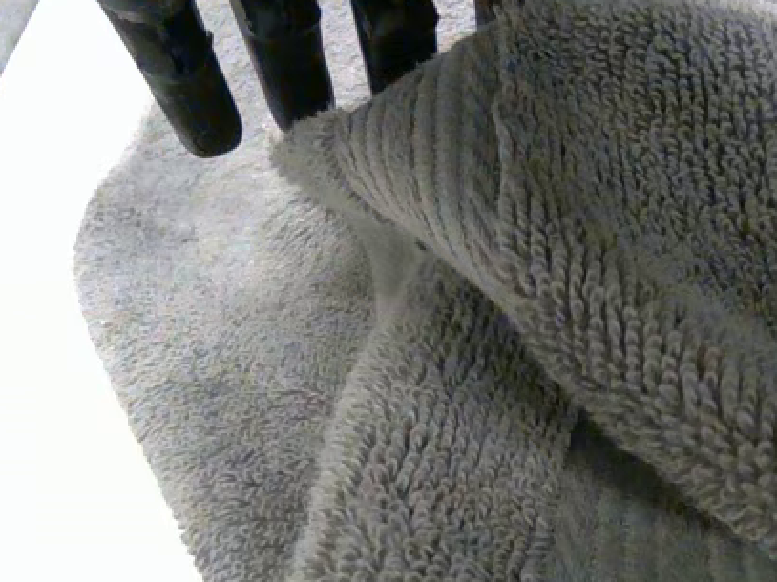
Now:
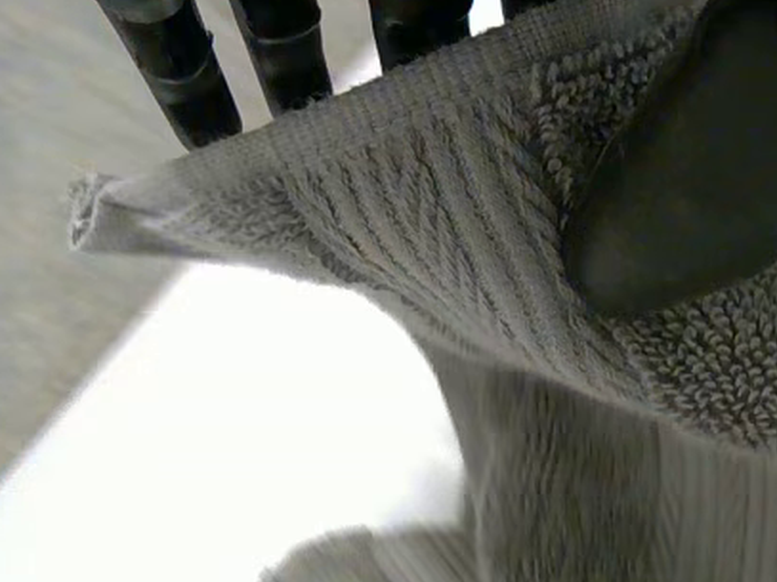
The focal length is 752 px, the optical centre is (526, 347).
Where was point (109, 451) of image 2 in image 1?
out of view
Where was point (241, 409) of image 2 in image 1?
out of view
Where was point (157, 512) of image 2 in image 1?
out of view
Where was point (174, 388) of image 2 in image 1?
out of view
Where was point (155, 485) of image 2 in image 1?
out of view
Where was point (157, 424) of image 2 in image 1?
out of view
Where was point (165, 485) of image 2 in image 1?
out of view
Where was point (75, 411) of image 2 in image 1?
out of view
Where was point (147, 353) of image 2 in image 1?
out of view
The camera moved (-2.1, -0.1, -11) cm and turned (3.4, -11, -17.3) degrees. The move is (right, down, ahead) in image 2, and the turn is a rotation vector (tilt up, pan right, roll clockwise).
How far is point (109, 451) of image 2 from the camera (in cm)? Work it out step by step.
In image 1: out of view, so can't triangulate
Depth by eye ≈ 54.4 cm
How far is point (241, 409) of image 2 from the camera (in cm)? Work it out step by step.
In image 1: out of view, so can't triangulate
Depth by eye ≈ 47.1 cm
